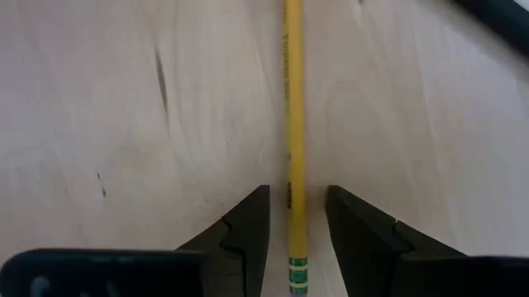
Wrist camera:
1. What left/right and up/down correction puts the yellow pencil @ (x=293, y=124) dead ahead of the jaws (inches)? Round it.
right by 0 / up by 1
